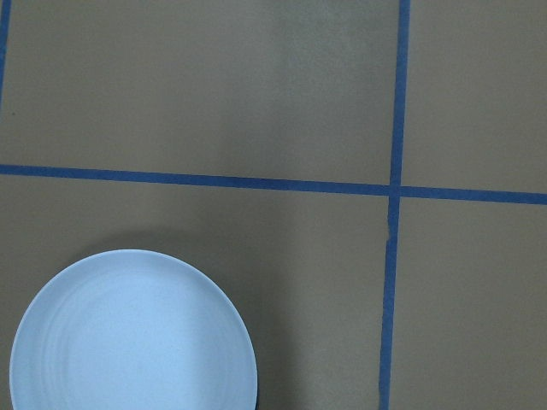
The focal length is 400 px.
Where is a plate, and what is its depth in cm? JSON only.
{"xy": [130, 329], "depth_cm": 38.3}
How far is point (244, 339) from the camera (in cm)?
35.6
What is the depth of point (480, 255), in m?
0.36
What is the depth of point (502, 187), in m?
0.36
